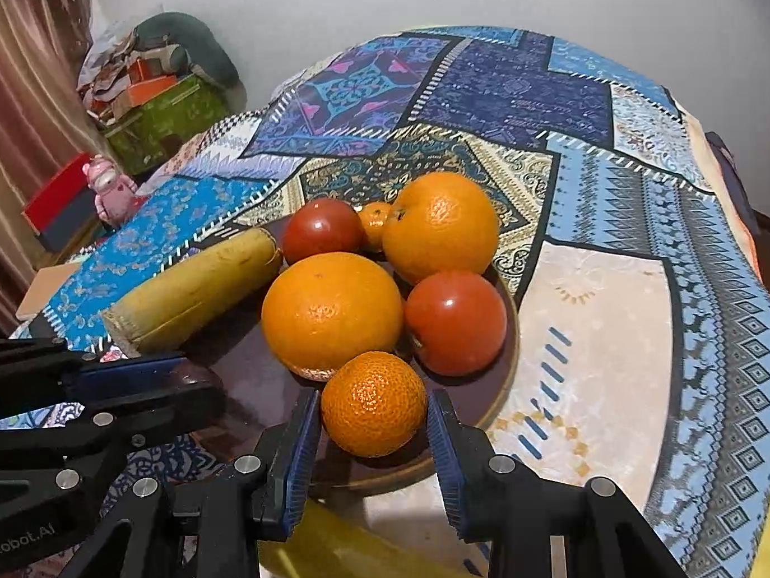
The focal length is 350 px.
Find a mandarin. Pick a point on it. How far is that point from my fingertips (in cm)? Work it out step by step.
Where the fingertips would meet: pixel (373, 411), depth ≈ 12.9 cm
Mandarin: pixel (374, 403), depth ≈ 10.5 cm
Forward = object depth - fingertip depth = 10.5 - 12.9 = -2.4 cm
Right of the fingertips ≈ 0.0 cm
Down from the fingertips ≈ -0.9 cm
Distance = √(forward² + right² + down²) = √((-2.4)² + 0.0² + (-0.9)²) = 2.6 cm
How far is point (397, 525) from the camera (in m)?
0.120
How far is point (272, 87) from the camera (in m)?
1.240
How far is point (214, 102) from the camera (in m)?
1.240
